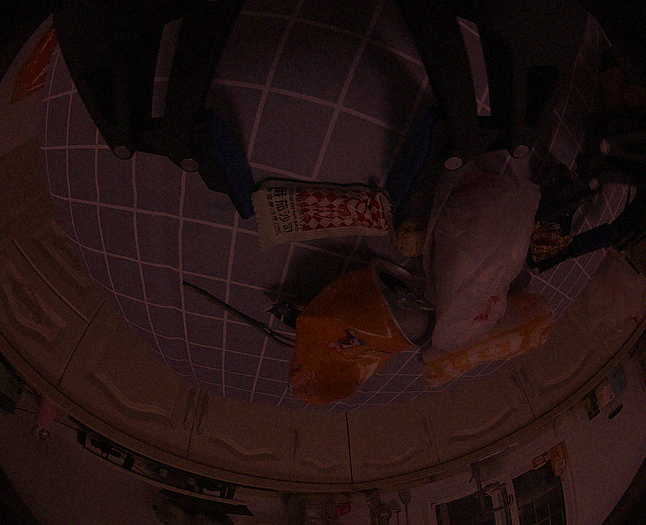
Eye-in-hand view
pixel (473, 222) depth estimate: 0.093m
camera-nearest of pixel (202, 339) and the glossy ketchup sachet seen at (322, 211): The glossy ketchup sachet seen at (322, 211)
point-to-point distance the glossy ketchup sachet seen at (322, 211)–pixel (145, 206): 0.104m
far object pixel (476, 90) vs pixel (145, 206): Pixel (145, 206)
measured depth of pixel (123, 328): 0.553m
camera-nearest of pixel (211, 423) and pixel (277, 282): Pixel (277, 282)
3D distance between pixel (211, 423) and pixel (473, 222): 0.829m
